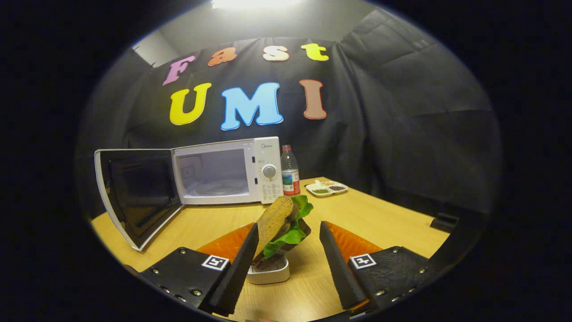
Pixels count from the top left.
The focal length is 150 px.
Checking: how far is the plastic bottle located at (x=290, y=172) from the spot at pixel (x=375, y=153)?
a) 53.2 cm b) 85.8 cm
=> a
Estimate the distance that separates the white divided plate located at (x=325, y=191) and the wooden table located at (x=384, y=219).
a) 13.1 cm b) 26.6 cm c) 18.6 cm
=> b
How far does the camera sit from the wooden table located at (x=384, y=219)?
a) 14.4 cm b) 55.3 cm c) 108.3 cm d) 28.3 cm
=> d
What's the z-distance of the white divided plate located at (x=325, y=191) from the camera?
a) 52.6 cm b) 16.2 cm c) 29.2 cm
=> a
